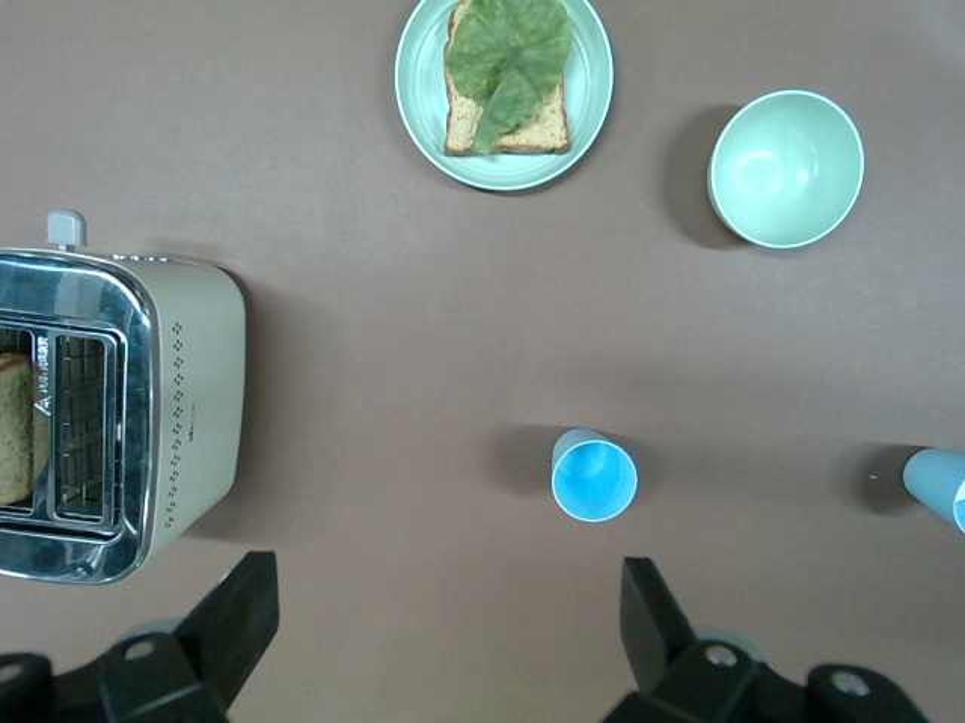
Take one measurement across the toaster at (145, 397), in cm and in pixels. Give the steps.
Real size ~ 17.4 cm
Edges: (32, 397), (243, 397)
Size in pixels = 243 - 32 = 211 px
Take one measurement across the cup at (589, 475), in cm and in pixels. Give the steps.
Real size ~ 8.4 cm
Edges: (552, 475), (637, 475)
Size in pixels = 637 - 552 = 85 px
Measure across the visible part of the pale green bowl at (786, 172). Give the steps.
Real size ~ 13.6 cm
Edges: (786, 91), (786, 247)
Size in pixels = 247 - 91 = 156 px
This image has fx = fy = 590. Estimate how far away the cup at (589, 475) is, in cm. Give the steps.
Distance = focal length * real size / size in pixels = 590 * 8.4 / 85 = 58.3 cm
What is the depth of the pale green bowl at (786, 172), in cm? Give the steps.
Distance = focal length * real size / size in pixels = 590 * 13.6 / 156 = 51.4 cm
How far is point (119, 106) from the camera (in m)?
0.559
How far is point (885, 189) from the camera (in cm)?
56.8
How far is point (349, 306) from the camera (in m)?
0.588
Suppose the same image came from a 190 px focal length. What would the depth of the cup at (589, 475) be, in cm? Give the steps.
Distance = focal length * real size / size in pixels = 190 * 8.4 / 85 = 18.8 cm
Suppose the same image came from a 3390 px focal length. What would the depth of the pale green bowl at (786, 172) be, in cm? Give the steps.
Distance = focal length * real size / size in pixels = 3390 * 13.6 / 156 = 295.5 cm
